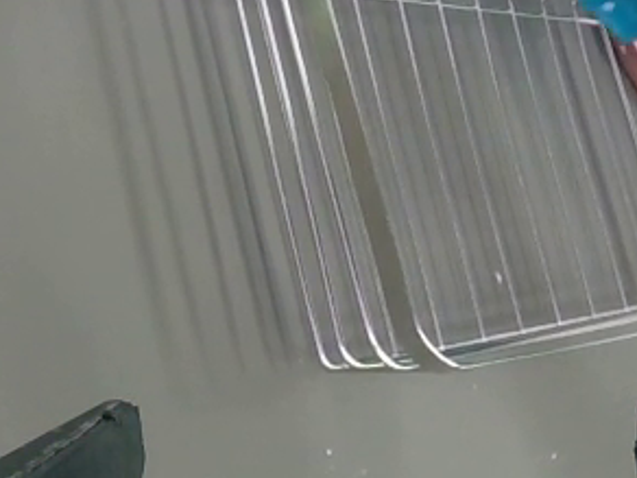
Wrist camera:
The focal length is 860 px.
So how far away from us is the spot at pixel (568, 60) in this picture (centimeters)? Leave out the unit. 58.2
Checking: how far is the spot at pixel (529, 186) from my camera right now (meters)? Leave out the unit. 0.525
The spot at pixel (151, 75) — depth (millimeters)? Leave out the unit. 416
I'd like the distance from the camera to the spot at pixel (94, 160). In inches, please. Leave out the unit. 15.3
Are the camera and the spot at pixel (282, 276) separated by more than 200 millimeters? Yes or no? yes
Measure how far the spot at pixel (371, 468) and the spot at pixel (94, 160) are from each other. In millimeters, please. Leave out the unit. 193
